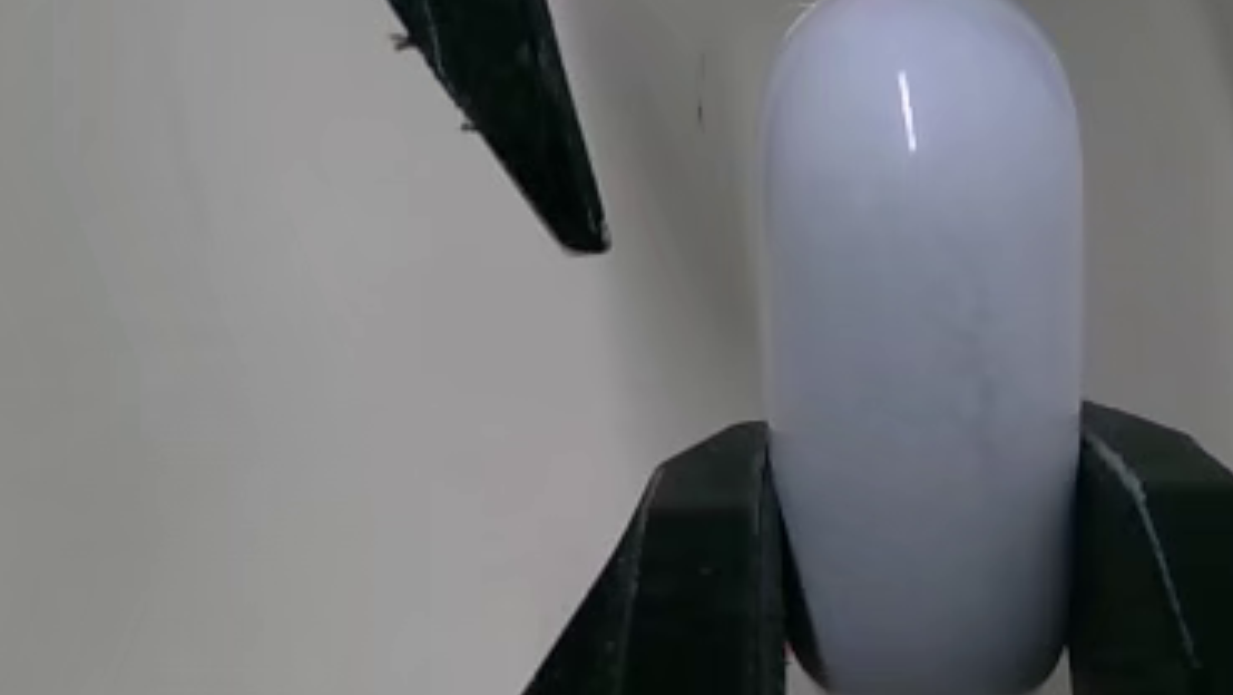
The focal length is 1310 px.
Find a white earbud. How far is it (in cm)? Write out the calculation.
Position in the image: (923, 155)
Opposite edges: (766, 349), (1080, 349)
Span in pixels = 1080 - 766 = 314 px
Physical span ~ 1.9 cm
Distance = focal length * physical span / span in pixels = 1310 * 1.9 / 314 = 7.9 cm
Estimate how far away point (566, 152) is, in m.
0.088
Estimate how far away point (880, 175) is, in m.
0.076
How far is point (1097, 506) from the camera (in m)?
0.082
